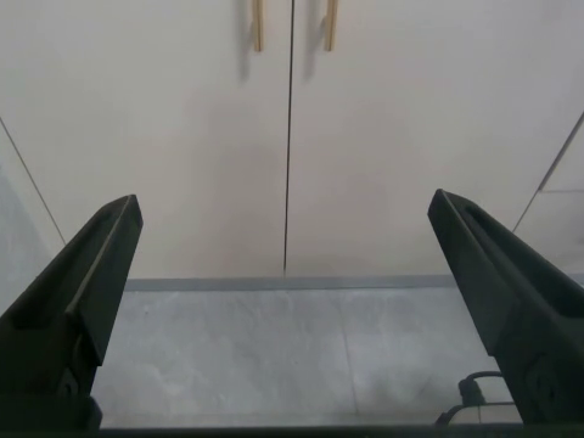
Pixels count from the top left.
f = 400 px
<question>i need the depth for the grey tiled floor at [234, 353]
A) 117.7cm
B) 75.9cm</question>
<answer>B)</answer>
<question>What is the distance between the camera and the point at [185, 296]?
A) 17.6cm
B) 84.7cm
C) 38.7cm
D) 185.6cm</question>
<answer>B)</answer>
<question>For the point at [273, 319] and the point at [31, 183], how much farther from the camera is the first?
A) 45.5cm
B) 26.2cm</question>
<answer>B)</answer>
<question>What is the true 3D distance from the grey tiled floor at [234, 353] to the point at [185, 296]?
A) 17.6cm
B) 36.9cm
C) 25.5cm</question>
<answer>A)</answer>
<question>I want to know how far the point at [34, 163] is from the camera.
A) 53.8cm
B) 111.2cm</question>
<answer>A)</answer>
<question>Which is the more faraway one, the point at [181, 375] or the point at [397, 278]?
A) the point at [181, 375]
B) the point at [397, 278]</question>
<answer>B)</answer>
